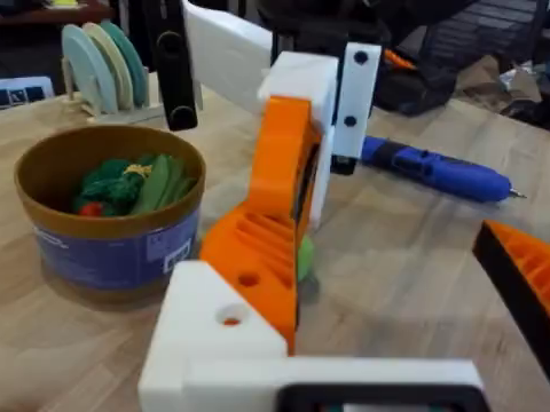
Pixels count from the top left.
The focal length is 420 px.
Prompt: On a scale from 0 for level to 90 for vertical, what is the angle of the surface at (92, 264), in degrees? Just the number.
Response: 86

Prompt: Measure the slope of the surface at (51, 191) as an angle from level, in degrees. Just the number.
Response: 76

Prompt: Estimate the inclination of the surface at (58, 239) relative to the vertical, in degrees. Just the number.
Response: 4

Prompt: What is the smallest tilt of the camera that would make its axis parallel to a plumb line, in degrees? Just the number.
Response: 54

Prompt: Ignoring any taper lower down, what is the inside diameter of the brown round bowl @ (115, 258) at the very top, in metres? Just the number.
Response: 0.134

